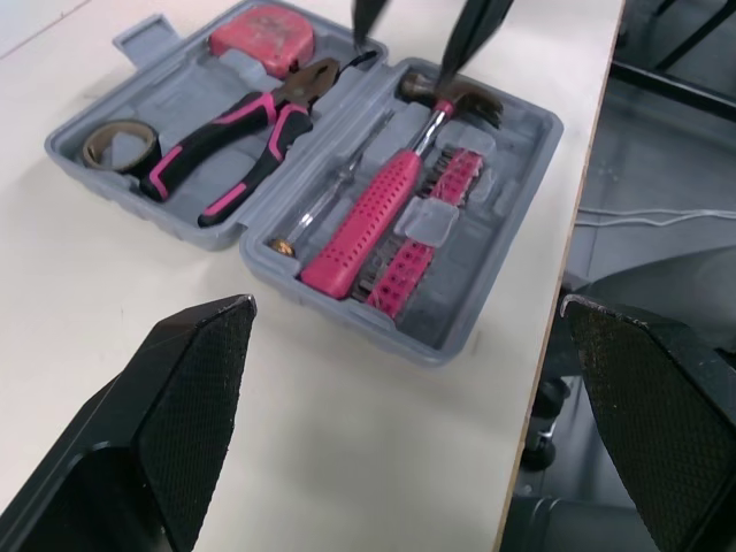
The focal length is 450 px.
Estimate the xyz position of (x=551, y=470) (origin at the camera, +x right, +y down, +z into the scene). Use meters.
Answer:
(0.326, 0.355, 0.811)

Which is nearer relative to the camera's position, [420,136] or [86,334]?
[86,334]

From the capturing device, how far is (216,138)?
263 millimetres

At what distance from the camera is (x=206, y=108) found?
0.283m

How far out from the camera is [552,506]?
0.341 metres

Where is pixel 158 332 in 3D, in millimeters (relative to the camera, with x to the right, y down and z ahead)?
(-34, 10, 73)

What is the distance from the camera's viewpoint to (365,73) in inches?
12.13

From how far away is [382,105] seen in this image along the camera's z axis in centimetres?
29.4

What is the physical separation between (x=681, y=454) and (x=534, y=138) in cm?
26.7

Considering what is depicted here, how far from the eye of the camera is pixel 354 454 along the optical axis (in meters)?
0.194

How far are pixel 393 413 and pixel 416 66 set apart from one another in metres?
0.236

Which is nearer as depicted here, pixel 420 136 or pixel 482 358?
pixel 482 358

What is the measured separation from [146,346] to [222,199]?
181mm

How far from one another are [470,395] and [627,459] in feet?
0.449

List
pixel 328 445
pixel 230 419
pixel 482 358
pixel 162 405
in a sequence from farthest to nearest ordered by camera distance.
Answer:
pixel 482 358, pixel 328 445, pixel 230 419, pixel 162 405

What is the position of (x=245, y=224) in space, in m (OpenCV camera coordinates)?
(-0.064, -0.025, 0.233)

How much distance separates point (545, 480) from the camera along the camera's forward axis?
80.6cm

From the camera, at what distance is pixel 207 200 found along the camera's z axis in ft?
0.816

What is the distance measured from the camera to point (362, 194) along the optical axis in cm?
24.8

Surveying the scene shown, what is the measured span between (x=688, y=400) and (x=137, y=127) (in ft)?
0.960

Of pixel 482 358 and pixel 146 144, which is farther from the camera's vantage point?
pixel 146 144

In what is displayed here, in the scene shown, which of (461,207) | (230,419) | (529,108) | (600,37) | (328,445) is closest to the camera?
(230,419)
